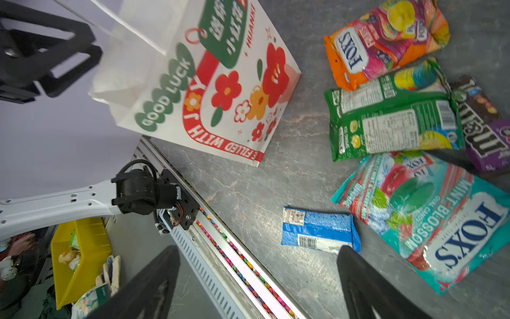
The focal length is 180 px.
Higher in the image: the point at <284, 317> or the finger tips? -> The finger tips.
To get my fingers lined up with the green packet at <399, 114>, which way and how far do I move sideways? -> 19.2cm right.
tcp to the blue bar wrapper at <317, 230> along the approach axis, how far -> About 14.2cm.
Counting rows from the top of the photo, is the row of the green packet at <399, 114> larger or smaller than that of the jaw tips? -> Smaller.
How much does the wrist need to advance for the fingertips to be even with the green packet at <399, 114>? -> About 17.2cm.
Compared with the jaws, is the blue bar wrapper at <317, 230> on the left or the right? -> Right.
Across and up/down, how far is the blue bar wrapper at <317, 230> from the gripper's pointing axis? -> 9.9cm right, 14.5cm down.
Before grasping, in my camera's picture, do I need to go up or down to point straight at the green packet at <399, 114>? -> Up.
